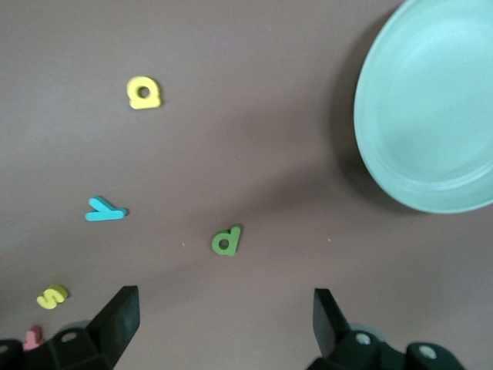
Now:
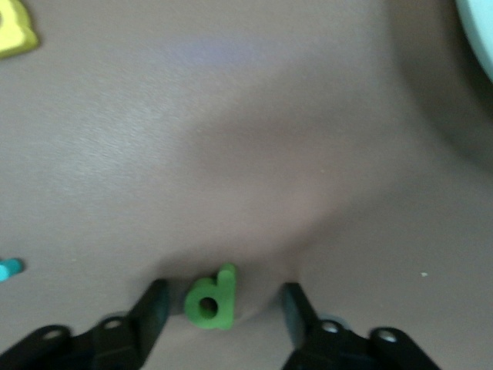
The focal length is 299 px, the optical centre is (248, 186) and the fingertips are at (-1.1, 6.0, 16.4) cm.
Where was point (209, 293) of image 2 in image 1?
[225, 237]
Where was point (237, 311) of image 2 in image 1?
[238, 248]
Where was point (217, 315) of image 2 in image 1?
[227, 248]
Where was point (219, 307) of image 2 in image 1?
[229, 244]
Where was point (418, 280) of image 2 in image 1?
[326, 243]
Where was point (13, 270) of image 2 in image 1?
[124, 214]
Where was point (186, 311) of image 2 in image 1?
[213, 244]
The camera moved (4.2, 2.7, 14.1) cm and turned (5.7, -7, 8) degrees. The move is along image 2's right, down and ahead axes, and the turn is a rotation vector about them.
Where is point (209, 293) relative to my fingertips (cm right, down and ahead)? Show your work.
In image 1: (225, 237)
Lens distortion: small
Without the rotation = (225, 237) rotated by (-5.7, 7, -8) degrees = (271, 268)
Disparity in x = 271 - 209 = 62 px
Pixels from centre = 271 - 248 = 23 px
Depth = (focal length × move right - pixels from centre × move ahead) / disparity = (299 × 4.2 - 23 × 14.1) / 62 = (1255.8 - 324.3) / 62 = 931.5 / 62 = 15.0 cm
Right of the camera = (x - centre x) × depth / focal length = (209 - 248) × 15.0 / 299 = -2.0 cm
Down from the camera = (y - centre y) × depth / focal length = (293 - 186) × 15.0 / 299 = 5.4 cm
Offset = (right, down, depth) - fingertips = (-2.0, 5.4, 15.0) - (-1.1, 6.0, 16.4) = (-0.9, -0.6, -1.4) cm
If I closed now, would that point be between the fingertips? yes
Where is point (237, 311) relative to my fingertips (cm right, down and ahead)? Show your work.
In image 1: (238, 248)
Lens distortion: small
Without the rotation = (238, 248) rotated by (-5.7, 7, -8) degrees = (286, 278)
Disparity in x = 286 - 237 = 49 px
Pixels from centre = 286 - 248 = 38 px
Depth = (focal length × move right - pixels from centre × move ahead) / disparity = (299 × 4.2 - 38 × 14.1) / 49 = (1255.8 - 535.8) / 49 = 720 / 49 = 14.7 cm
Right of the camera = (x - centre x) × depth / focal length = (237 - 248) × 14.7 / 299 = -0.5 cm
Down from the camera = (y - centre y) × depth / focal length = (311 - 186) × 14.7 / 299 = 6.1 cm
Offset = (right, down, depth) - fingertips = (-0.5, 6.1, 14.7) - (-1.1, 6.0, 16.4) = (0.6, 0.1, -1.7) cm
If I closed now, would that point be between the fingertips? yes
